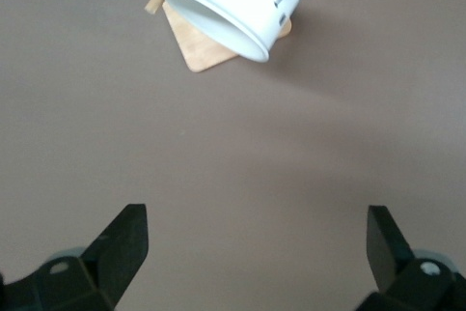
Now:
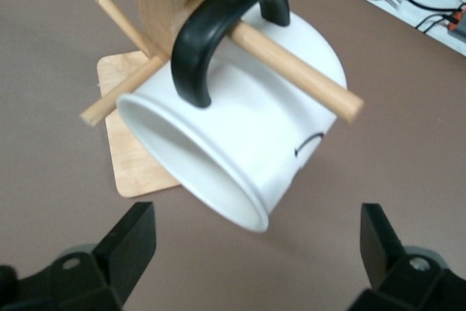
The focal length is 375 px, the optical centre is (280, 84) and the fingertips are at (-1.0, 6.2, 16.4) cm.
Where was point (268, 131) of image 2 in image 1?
out of view
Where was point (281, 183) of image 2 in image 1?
[273, 27]
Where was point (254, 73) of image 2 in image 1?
out of view
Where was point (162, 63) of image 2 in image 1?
out of view
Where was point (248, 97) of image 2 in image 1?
out of view
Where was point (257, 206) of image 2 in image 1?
[259, 44]
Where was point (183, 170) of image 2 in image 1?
[215, 31]
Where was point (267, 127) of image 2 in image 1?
out of view
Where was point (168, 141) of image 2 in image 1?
[203, 16]
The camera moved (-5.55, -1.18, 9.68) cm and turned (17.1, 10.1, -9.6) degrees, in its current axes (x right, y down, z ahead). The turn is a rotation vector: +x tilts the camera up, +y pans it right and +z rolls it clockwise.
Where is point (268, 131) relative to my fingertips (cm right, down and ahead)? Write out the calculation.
Same point in image 1: out of view, so can't triangulate
Estimated depth ≈ 16.4 cm
Right of the camera = (x - centre x) * depth / focal length = (268 - 280) * 16.4 / 375 = -0.5 cm
Down from the camera = (y - centre y) * depth / focal length = (131 - 84) * 16.4 / 375 = 2.1 cm
From the fingertips = (right, down, depth) - fingertips = (-0.5, 2.1, 16.4) - (-1.0, 6.2, 16.4) = (0.5, -4.1, 0.0) cm
Between the fingers? no
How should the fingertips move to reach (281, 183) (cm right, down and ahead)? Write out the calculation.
Same point in image 1: (273, 27)
Lens distortion: small
Without the rotation = (273, 27) rotated by (-17.1, -10.1, 9.6) degrees = (206, 133)
Disparity in x = 206 - 281 = -75 px
Pixels from centre = 206 - 280 = -74 px
Depth = (focal length * move right - pixels from centre * move ahead) / disparity = (375 * (-5.55) - (-74) * 9.68) / (-75) = (-2081.25 - (-716.32)) / (-75) = -1364.93 / (-75) = 18.2 cm
Right of the camera = (x - centre x) * depth / focal length = (281 - 280) * 18.2 / 375 = 0.0 cm
Down from the camera = (y - centre y) * depth / focal length = (183 - 84) * 18.2 / 375 = 4.8 cm
From the fingertips = (right, down, depth) - fingertips = (0.0, 4.8, 18.2) - (-1.0, 6.2, 16.4) = (1.0, -1.4, 1.8) cm
Between the fingers? no
